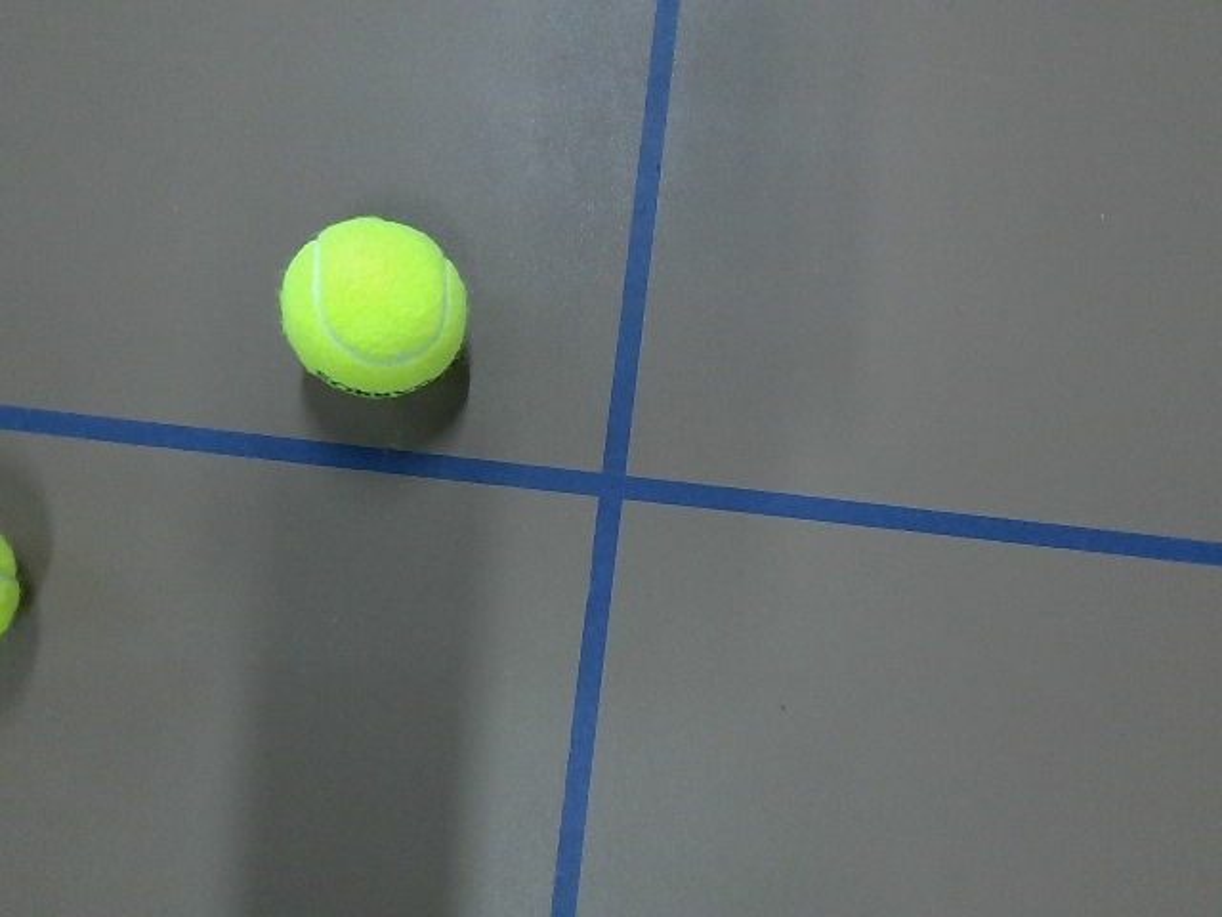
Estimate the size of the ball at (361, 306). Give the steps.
Actual size ≈ 6.6 cm
Edges: (281, 306), (464, 306)
Size in pixels = 464 − 281 = 183 px
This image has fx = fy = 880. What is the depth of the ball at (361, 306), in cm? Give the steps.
Depth = focal length × actual size ÷ size in pixels = 880 × 6.6 ÷ 183 = 31.7 cm
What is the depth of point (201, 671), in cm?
36.0
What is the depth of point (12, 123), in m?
0.374
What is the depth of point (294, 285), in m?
0.317
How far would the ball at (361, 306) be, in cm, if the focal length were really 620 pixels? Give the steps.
Depth = focal length × actual size ÷ size in pixels = 620 × 6.6 ÷ 183 = 22.4 cm
